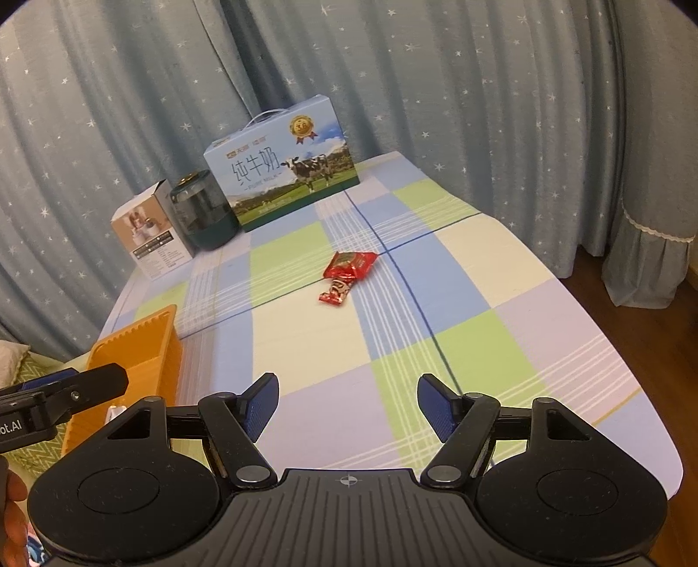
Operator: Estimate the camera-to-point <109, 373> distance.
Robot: 14.1 cm
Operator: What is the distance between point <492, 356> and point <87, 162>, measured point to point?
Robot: 104.3 cm
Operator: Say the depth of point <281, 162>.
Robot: 60.6 cm
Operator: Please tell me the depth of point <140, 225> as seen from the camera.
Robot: 60.0 cm
